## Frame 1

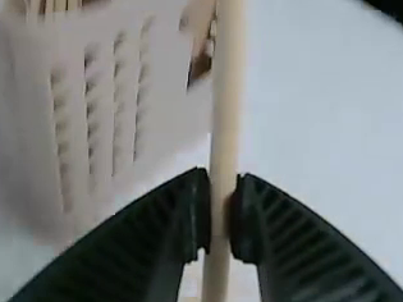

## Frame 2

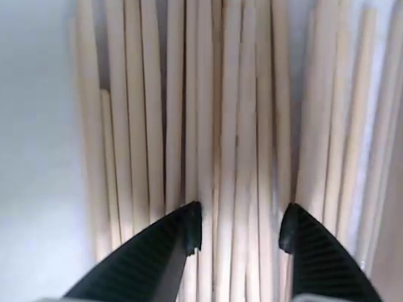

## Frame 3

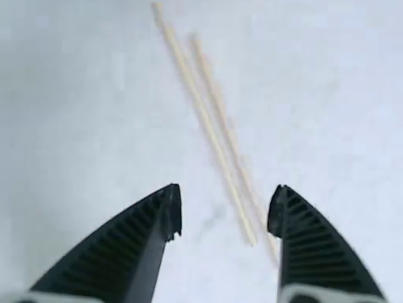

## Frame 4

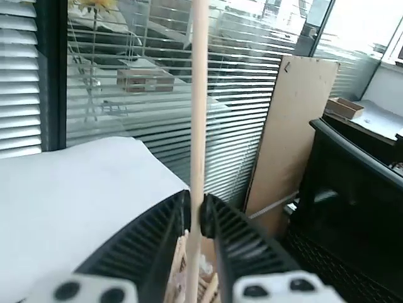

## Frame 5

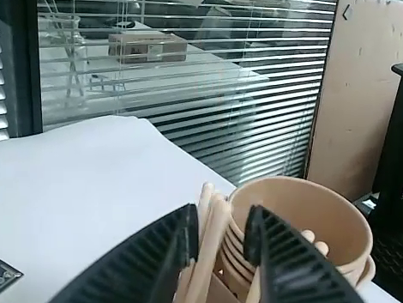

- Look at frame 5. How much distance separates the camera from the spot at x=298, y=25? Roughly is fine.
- Around 96 centimeters.
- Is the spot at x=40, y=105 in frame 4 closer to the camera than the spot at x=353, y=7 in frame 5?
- Yep.
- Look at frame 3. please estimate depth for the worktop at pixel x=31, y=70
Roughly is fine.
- Around 24 centimeters.
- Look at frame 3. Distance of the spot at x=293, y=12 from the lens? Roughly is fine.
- Around 26 centimeters.
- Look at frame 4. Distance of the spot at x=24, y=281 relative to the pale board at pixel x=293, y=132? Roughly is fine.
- Around 109 centimeters.
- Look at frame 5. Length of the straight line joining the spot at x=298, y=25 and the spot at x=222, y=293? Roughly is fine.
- Around 89 centimeters.
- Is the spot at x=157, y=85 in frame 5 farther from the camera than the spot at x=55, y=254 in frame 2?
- Yep.
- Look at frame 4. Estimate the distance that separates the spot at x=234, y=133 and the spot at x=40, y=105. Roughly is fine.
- Around 68 centimeters.
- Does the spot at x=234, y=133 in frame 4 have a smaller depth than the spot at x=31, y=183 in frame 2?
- Nope.
